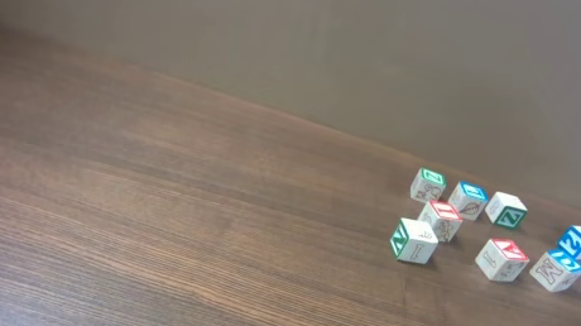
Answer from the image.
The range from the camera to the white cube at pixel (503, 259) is 38.9 cm.
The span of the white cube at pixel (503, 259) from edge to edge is 4.2 cm.
